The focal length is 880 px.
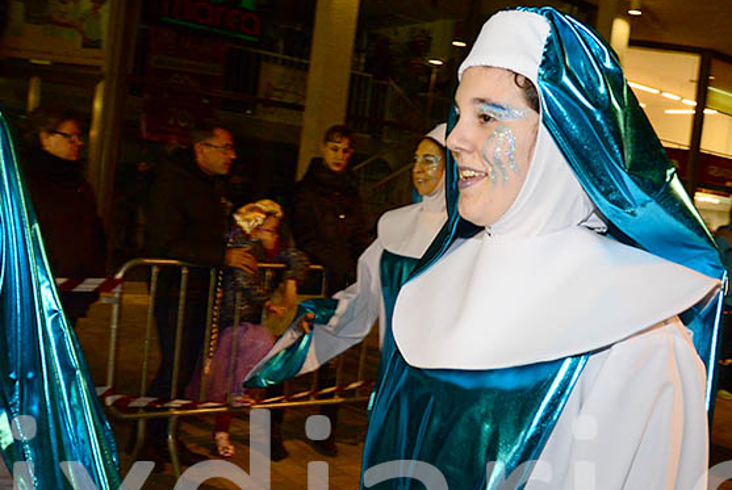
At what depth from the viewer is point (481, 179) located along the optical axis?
1841 mm

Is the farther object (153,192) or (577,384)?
(153,192)

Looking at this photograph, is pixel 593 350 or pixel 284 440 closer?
pixel 593 350

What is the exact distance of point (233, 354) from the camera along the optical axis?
5745 mm

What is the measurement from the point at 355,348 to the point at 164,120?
3.60 meters

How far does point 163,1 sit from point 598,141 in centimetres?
971

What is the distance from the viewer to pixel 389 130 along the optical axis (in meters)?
12.7

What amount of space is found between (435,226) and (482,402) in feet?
11.7

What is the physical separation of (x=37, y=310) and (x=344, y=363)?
615cm

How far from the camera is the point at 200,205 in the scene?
5.69 meters

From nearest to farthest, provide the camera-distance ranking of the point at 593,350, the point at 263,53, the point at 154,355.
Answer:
the point at 593,350, the point at 154,355, the point at 263,53

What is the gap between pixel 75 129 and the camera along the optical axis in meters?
5.05

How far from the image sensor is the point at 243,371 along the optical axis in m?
5.75

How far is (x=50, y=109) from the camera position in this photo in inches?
197

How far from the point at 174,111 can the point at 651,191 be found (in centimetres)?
967

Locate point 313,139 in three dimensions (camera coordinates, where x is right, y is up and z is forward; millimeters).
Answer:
(-645, 1300, 10982)

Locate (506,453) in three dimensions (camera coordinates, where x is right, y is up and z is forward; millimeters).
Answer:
(275, -408, 1701)

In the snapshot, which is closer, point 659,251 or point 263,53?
point 659,251

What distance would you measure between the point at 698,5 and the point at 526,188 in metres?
13.9

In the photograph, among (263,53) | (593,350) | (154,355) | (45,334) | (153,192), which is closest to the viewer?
(593,350)

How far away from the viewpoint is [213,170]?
19.0ft

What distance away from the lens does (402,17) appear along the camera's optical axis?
12537 mm

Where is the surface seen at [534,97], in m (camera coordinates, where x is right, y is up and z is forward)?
(0.34, 0.30, 1.79)
